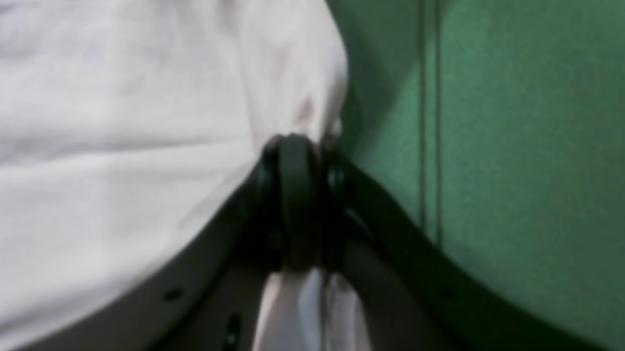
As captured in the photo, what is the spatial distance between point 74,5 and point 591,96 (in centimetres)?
21.0

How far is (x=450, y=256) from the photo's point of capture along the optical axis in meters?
0.11

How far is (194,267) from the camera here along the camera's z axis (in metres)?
0.07

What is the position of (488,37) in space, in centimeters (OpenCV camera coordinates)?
(6.8, -5.4, 12.6)

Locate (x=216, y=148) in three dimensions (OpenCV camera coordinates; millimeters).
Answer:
(-35, -10, 119)

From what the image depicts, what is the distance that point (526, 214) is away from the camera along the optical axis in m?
0.11

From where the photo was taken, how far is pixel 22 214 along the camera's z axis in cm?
11.9

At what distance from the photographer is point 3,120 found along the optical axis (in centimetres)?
12.8

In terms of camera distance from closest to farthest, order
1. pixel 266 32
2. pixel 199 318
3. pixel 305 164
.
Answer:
1. pixel 199 318
2. pixel 305 164
3. pixel 266 32

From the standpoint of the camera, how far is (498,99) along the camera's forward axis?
0.12m

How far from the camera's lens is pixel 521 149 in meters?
0.12

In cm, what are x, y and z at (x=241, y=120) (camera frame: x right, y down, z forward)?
(-2.6, -2.1, 12.1)

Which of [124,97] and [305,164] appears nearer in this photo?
[305,164]

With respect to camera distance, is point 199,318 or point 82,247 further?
point 82,247

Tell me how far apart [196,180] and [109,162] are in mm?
34

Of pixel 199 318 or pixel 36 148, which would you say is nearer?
pixel 199 318

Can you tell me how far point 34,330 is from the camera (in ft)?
0.37

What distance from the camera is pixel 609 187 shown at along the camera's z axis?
0.12 meters

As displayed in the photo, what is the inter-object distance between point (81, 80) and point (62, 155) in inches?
1.31

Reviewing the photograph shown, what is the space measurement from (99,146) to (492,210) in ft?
0.48

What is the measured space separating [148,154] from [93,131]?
0.02 meters

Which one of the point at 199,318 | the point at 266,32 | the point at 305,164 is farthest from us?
the point at 266,32

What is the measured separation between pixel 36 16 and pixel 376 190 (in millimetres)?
155
